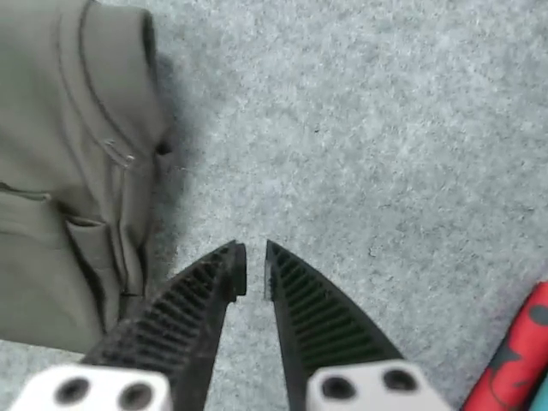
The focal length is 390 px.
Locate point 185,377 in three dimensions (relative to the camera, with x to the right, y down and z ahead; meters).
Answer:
(-0.017, 0.036, 0.081)

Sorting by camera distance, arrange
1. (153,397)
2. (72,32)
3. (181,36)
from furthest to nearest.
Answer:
(181,36) → (72,32) → (153,397)

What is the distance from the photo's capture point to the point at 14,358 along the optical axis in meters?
0.173

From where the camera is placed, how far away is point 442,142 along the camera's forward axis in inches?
6.81

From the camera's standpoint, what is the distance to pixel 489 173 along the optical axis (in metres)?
0.177

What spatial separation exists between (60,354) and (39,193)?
0.251 feet

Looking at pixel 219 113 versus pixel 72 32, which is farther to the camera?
pixel 219 113

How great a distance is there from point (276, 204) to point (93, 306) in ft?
0.281

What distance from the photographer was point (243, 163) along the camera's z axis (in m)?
0.167

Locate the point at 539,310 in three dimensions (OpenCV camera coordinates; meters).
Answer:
(0.123, 0.050, 0.178)

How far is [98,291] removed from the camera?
0.508 ft

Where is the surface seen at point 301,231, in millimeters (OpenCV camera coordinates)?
(15, 14, 174)

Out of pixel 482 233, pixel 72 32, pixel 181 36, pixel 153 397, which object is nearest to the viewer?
pixel 153 397

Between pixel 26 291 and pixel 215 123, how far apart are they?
10.8 cm

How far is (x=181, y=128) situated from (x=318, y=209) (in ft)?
0.225

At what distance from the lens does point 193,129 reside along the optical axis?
16.4 cm

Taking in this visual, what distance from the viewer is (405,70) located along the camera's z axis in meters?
0.167

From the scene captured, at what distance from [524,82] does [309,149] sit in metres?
0.100

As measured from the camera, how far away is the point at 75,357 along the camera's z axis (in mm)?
176

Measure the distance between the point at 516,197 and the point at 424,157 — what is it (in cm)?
4.9

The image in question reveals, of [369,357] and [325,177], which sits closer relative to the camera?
[369,357]

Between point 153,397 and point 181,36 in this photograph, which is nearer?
point 153,397

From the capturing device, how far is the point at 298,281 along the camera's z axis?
11.1cm
